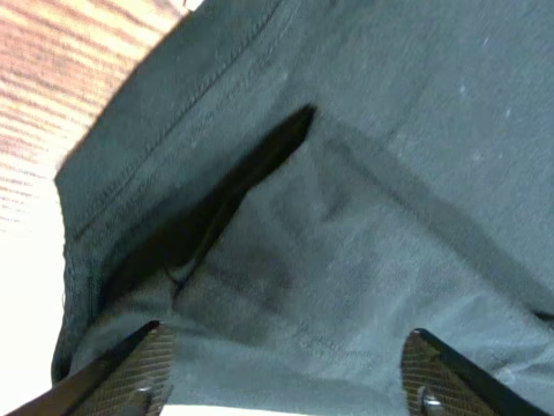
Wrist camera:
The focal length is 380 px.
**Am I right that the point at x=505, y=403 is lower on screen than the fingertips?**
Yes.

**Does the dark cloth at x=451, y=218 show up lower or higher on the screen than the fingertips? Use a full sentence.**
The dark cloth at x=451, y=218 is higher in the frame.

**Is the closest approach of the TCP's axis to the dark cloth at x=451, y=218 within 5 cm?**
no

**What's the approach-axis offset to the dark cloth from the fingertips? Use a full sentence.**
The dark cloth lies ahead of the gripper tips, along the gripper axis, by 8.5 cm.

